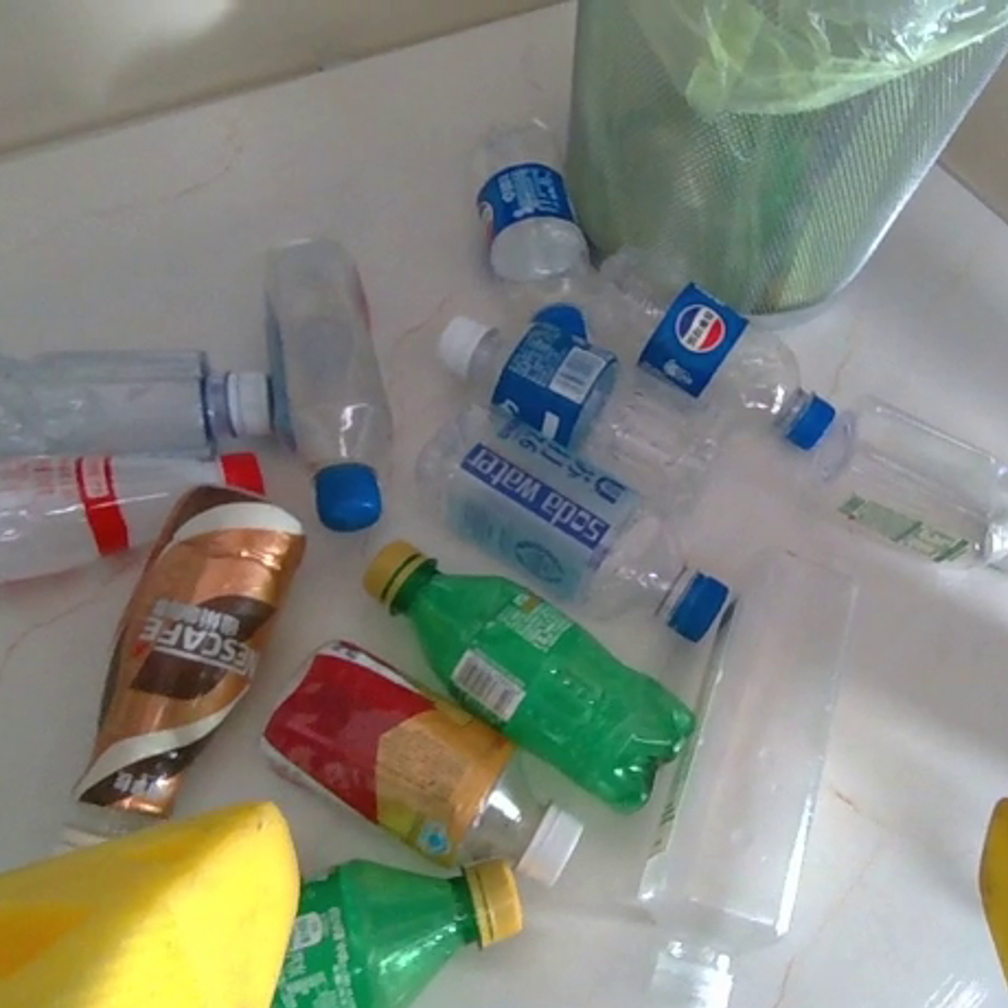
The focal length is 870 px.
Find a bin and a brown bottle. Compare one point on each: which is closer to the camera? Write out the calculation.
Bin: at (798, 154), depth: about 43.2 cm
Brown bottle: at (187, 660), depth: about 34.1 cm
Depths: 34.1 < 43.2
Closer: brown bottle
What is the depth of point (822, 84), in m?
0.387
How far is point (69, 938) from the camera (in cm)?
6.5
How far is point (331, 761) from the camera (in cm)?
33.3
